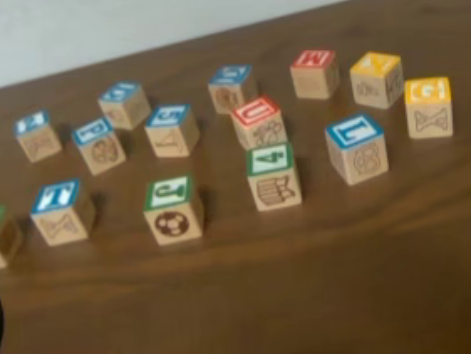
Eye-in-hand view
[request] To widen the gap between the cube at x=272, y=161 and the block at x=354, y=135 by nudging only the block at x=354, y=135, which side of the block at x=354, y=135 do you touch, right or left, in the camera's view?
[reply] Left
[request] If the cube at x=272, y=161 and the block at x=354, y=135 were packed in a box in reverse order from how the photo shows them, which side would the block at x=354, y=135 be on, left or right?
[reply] Left
